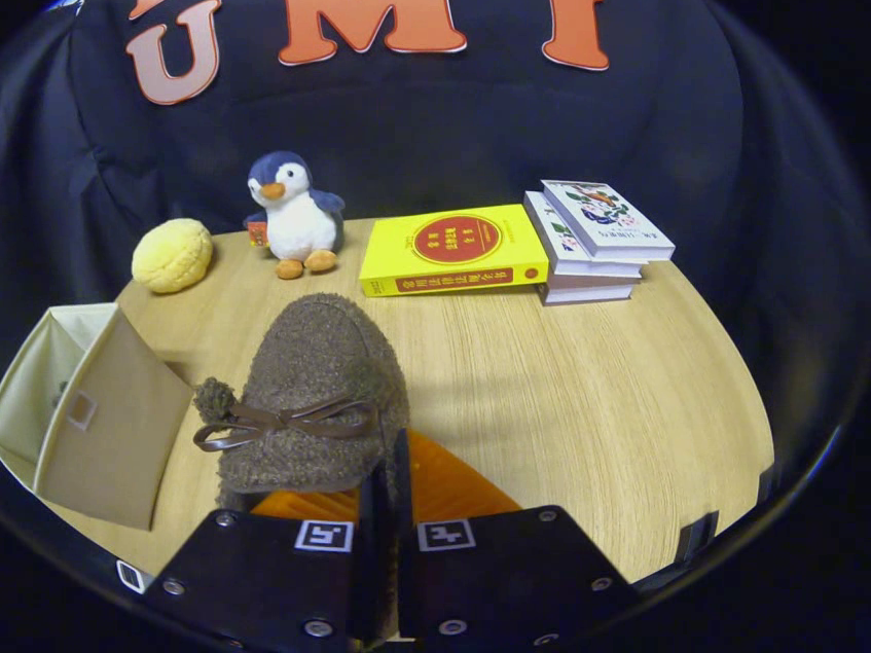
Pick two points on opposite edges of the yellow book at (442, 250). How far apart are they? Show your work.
Actual span ~ 26.0 cm
Opposite edges: (365, 257), (540, 242)
Span in pixels = sqrt((540 - 365)**2 + (257 - 242)**2) = 176 px
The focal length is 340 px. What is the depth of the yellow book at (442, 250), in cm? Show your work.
Distance = focal length * actual span / span in pixels = 340 * 26.0 / 176 = 50.2 cm
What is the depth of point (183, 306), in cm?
51.7
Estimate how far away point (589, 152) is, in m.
0.566
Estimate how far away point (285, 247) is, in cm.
52.5
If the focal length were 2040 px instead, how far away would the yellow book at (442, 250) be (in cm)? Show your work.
Distance = focal length * actual span / span in pixels = 2040 * 26.0 / 176 = 301.4 cm
